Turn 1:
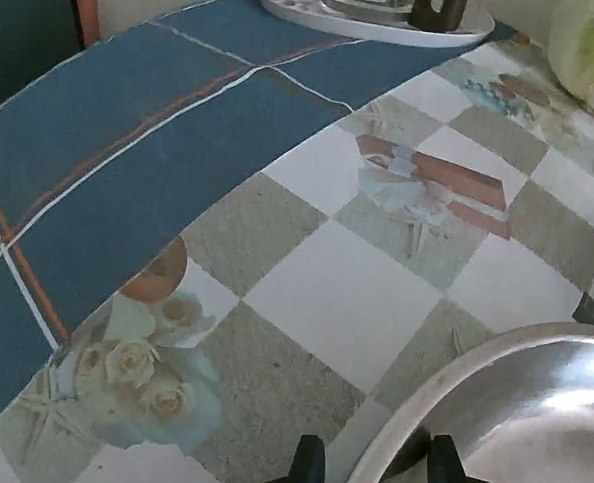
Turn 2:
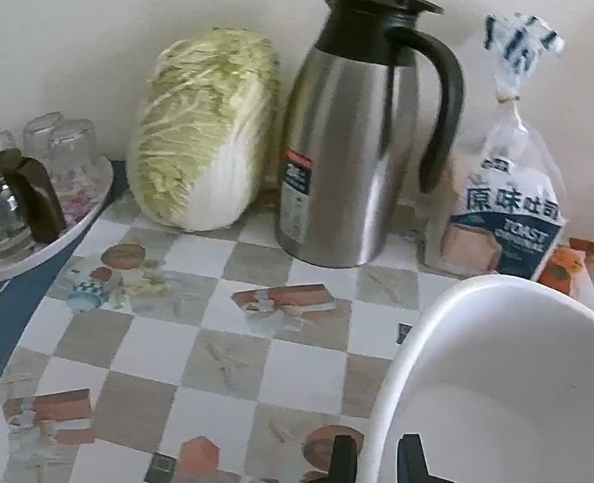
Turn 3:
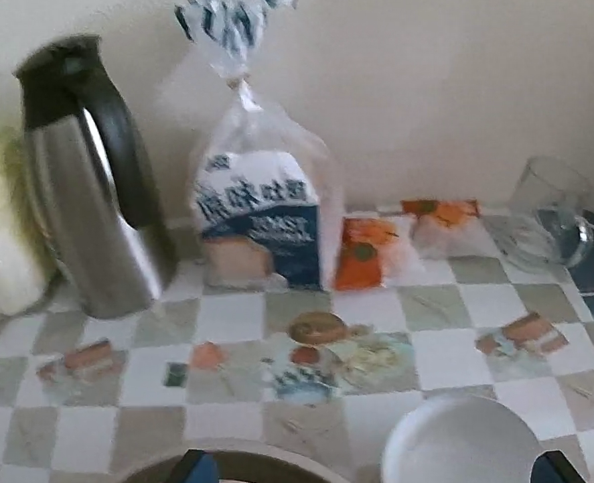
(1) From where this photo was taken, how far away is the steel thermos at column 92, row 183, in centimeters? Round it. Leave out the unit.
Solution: 33
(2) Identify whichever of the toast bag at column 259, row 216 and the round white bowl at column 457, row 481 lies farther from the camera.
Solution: toast bag
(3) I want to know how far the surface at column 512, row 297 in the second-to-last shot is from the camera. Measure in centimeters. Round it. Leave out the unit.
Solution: 12
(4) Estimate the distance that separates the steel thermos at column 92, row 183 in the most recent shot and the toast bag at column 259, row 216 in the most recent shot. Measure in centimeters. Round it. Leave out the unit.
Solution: 15
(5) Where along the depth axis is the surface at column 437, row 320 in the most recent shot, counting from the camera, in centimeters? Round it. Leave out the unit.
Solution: 37
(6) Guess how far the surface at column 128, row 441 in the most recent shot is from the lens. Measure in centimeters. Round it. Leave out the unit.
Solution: 29
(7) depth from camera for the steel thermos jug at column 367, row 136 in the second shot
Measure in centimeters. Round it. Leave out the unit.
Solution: 35
